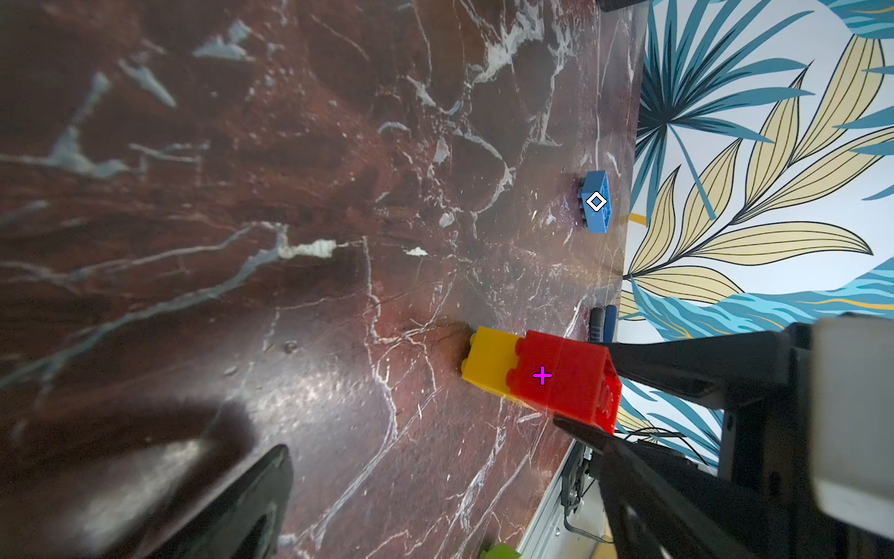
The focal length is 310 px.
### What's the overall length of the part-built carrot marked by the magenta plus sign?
About 8.0 cm.

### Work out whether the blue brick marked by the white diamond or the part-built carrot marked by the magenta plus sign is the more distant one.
The blue brick.

